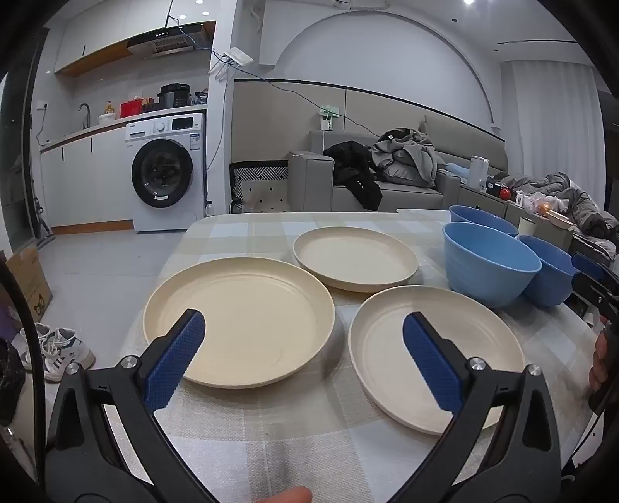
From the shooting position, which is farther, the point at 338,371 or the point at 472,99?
the point at 472,99

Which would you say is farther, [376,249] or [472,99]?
[472,99]

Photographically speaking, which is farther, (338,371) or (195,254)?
(195,254)

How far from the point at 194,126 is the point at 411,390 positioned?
223.5 cm

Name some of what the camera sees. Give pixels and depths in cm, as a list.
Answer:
- table (270, 437): 14.9 cm

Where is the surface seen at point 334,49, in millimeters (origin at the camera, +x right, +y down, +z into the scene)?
(383, -2191, 1943)

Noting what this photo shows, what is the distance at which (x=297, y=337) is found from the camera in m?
0.27

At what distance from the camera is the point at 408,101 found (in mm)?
2369

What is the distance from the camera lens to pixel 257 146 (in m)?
2.38

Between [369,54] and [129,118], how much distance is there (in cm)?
270.0

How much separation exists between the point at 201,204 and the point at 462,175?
3050 mm

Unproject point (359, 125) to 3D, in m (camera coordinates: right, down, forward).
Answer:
(0.673, -1.365, 2.372)

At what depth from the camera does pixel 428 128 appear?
260.6cm

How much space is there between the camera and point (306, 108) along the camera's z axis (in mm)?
2201

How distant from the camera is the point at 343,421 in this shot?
0.543ft

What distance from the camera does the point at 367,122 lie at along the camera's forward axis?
2376 millimetres

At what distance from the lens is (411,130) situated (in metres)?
2.25

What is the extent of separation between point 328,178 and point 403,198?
0.81 meters
